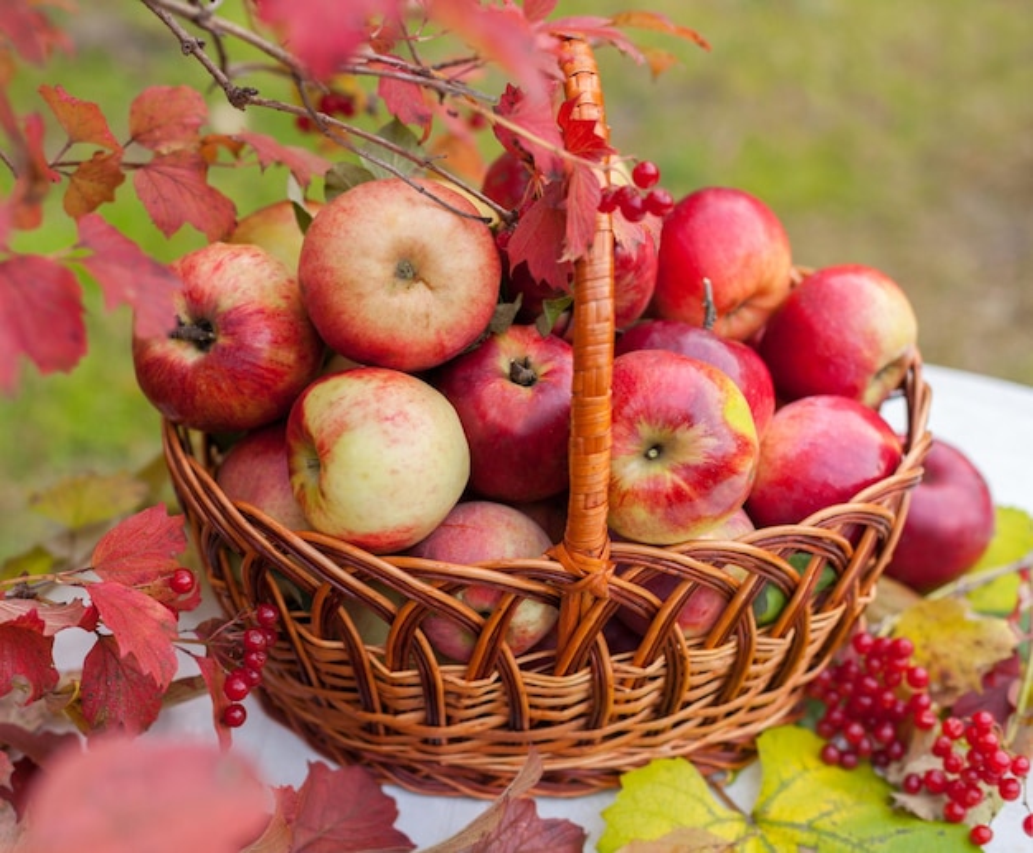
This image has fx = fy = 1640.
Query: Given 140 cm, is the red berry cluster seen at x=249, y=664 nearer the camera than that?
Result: Yes
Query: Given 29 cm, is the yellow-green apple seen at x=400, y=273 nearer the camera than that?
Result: No
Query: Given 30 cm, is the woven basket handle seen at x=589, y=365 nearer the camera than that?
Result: No
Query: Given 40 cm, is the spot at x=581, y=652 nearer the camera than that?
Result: No
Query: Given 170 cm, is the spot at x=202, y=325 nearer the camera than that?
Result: Yes
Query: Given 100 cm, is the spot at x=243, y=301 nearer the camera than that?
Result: Yes
